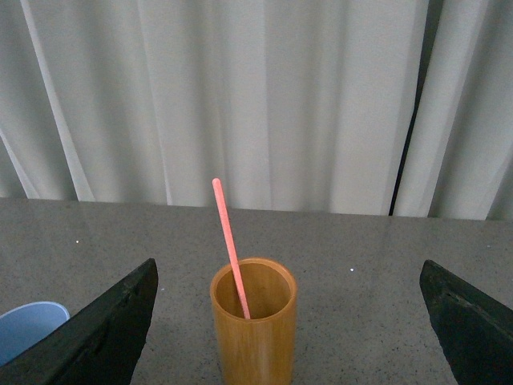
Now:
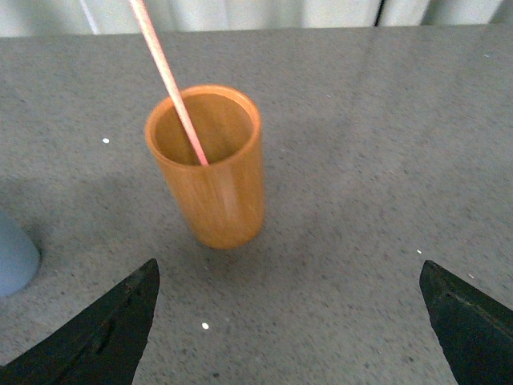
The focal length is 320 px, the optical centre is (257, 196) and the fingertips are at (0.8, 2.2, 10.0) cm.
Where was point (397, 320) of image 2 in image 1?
out of view
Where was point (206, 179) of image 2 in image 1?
[252, 331]
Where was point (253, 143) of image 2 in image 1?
[290, 306]
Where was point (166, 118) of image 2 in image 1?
[225, 278]
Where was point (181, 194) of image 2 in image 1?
[228, 342]
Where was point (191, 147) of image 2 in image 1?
[239, 303]
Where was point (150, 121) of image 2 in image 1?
[215, 279]
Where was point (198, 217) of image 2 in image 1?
[237, 367]
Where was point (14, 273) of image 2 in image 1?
out of view
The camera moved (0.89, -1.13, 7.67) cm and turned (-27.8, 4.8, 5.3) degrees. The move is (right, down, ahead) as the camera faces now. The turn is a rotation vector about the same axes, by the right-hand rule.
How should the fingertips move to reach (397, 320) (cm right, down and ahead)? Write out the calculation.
Match in image 1: out of view, so can't triangulate
Depth by eye ≈ 26.8 cm
Right of the camera = (x - centre x) · depth / focal length = (397 - 257) · 26.8 / 320 = 11.7 cm
Down from the camera = (y - centre y) · depth / focal length = (320 - 196) · 26.8 / 320 = 10.4 cm
Offset = (right, down, depth) - fingertips = (11.7, 10.4, 26.8) - (0.8, 2.2, 10.0) = (10.9, 8.2, 16.8) cm
If I closed now, would that point be between the fingertips? no
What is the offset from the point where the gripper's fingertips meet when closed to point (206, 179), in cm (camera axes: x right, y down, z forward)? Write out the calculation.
Match in image 1: (252, 331)
Lens distortion: small
Without the rotation = (252, 331) rotated by (27.8, -4.8, -5.3) degrees = (231, 170)
Parallax in x = 231 - 206 = 25 px
Pixels from centre = 231 - 257 = -26 px
Depth = (focal length · move right - pixels from centre · move ahead) / parallax = (320 · 0.89 - (-26) · 7.67) / 25 = (284.8 - (-199.42)) / 25 = 484.22 / 25 = 19.4 cm
Right of the camera = (x - centre x) · depth / focal length = (206 - 257) · 19.4 / 320 = -3.1 cm
Down from the camera = (y - centre y) · depth / focal length = (179 - 196) · 19.4 / 320 = -1.0 cm
Offset = (right, down, depth) - fingertips = (-3.1, -1.0, 19.4) - (0.8, 2.2, 10.0) = (-3.9, -3.2, 9.4) cm
If I closed now, would that point be between the fingertips? no
